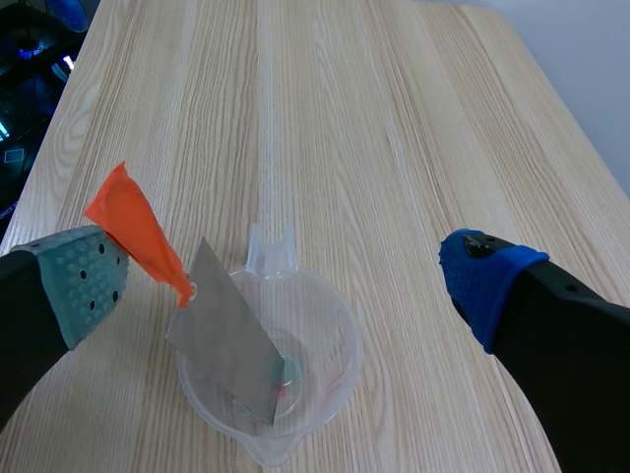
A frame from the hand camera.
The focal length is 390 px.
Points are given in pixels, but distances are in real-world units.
d(pixel (437, 86), pixel (131, 232)): 47.5 centimeters
camera-to-pixel (260, 49) distance: 48.5 centimeters
direct distance pixel (79, 242)–pixel (260, 49): 45.9 centimeters
